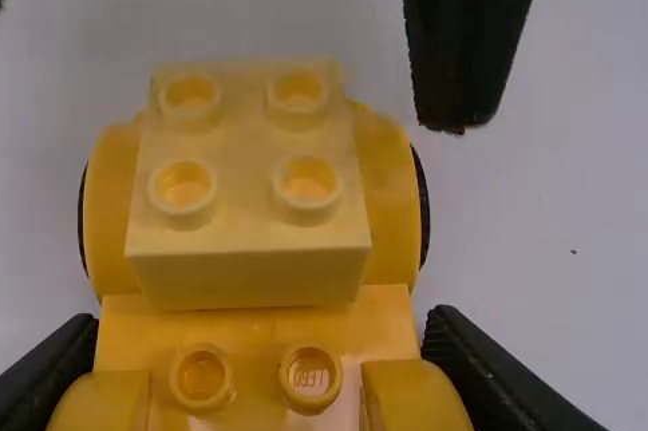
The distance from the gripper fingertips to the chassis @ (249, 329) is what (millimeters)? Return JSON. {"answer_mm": 20}
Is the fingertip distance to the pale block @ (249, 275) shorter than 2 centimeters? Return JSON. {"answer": false}
